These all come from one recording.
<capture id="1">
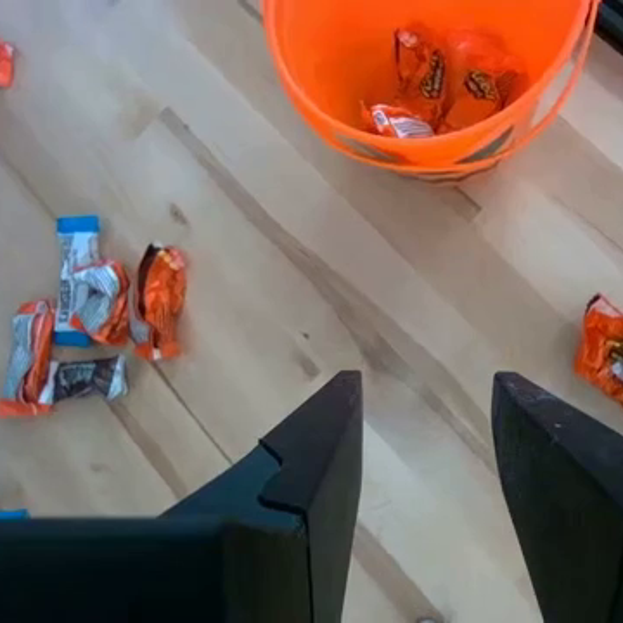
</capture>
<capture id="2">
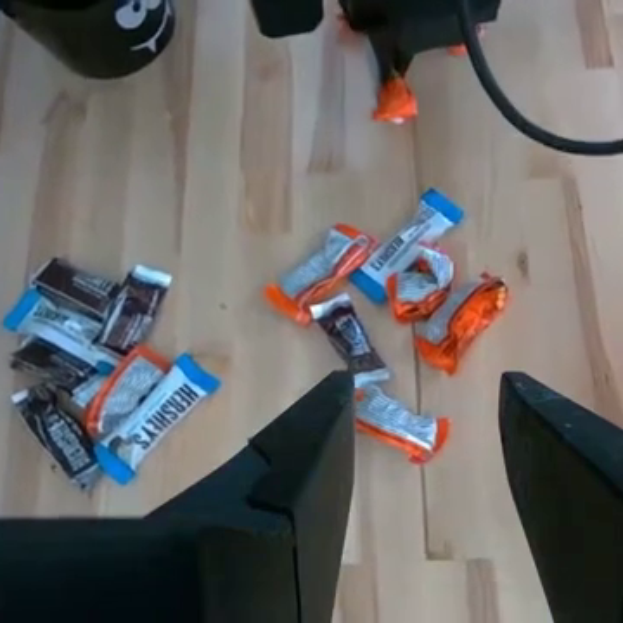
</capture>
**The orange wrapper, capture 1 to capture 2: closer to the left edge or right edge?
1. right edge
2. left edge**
1. right edge

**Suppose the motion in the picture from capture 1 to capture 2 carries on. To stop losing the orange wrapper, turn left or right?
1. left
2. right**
2. right

